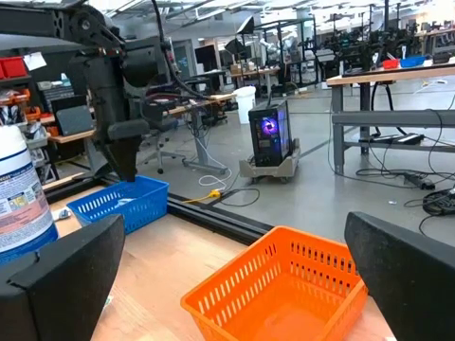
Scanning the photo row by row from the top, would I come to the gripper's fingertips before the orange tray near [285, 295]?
Yes
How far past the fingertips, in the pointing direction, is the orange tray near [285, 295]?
16.6 centimeters
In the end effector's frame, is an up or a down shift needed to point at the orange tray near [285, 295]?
Down
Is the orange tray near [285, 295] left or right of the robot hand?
Right
